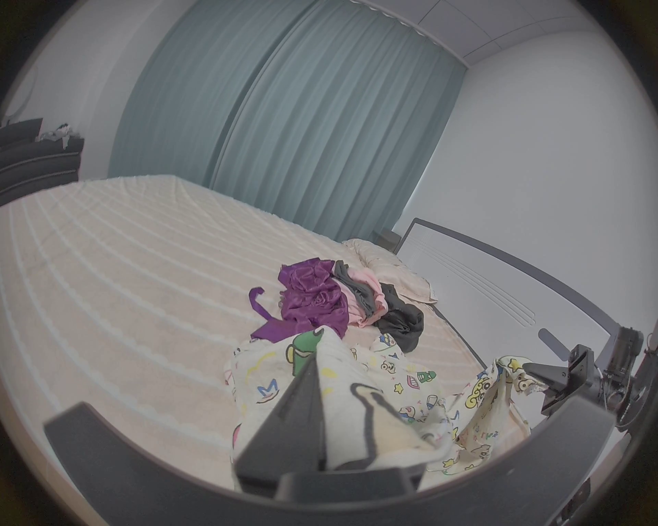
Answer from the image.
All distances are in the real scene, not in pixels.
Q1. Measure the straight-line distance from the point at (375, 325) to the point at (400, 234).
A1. 124.9 cm

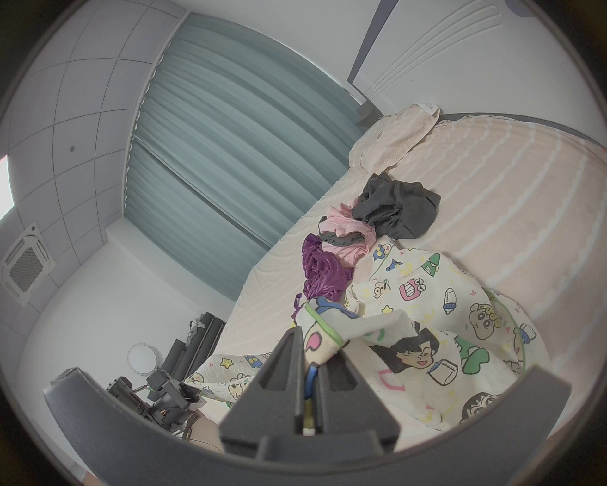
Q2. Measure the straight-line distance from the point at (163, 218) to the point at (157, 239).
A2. 59.8 cm

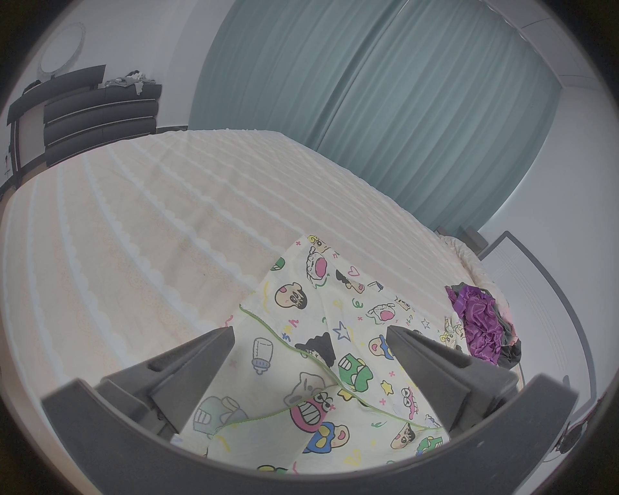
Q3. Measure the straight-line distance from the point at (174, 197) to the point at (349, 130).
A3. 134.4 cm

